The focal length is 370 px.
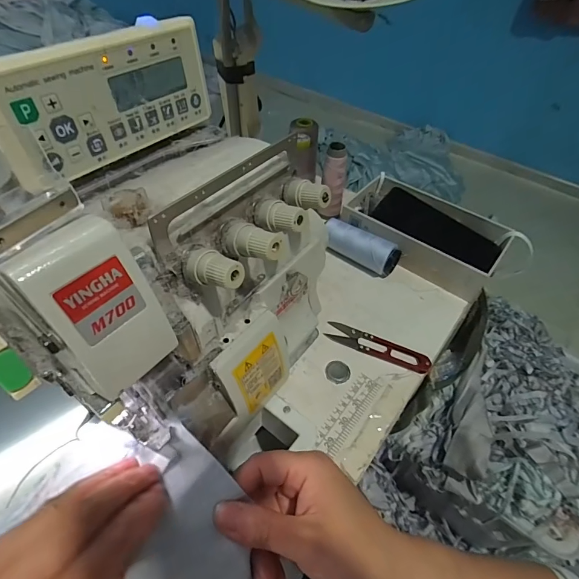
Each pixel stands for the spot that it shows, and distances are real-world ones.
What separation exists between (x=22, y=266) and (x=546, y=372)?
90.8 cm

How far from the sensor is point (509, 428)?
728mm

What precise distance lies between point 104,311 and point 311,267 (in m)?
0.225

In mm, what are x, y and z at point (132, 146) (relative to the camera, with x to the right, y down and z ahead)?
(-111, -101, 263)

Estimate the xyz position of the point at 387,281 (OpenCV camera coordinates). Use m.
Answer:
(0.130, -0.011, 0.491)

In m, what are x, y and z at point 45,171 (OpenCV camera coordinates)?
(-0.148, -0.071, 0.224)

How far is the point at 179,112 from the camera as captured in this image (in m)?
0.283

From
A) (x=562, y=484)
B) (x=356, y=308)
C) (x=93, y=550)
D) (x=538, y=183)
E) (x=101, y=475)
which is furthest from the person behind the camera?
(x=538, y=183)

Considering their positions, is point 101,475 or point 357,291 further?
point 357,291

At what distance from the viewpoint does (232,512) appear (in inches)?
8.93

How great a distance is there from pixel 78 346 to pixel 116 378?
0.033 meters

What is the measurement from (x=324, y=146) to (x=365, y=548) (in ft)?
7.360

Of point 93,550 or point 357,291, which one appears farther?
point 357,291

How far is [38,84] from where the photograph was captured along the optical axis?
206 millimetres

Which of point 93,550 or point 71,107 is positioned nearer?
point 93,550

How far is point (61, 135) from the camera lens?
0.737ft

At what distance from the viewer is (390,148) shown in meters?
2.271

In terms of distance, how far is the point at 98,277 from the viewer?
0.172 meters

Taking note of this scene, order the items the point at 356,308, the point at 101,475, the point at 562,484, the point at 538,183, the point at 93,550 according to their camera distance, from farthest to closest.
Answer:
the point at 538,183 → the point at 562,484 → the point at 356,308 → the point at 101,475 → the point at 93,550

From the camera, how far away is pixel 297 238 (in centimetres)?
32.5

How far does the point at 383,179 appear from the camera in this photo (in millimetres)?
571

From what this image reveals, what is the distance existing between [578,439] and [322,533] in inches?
29.57
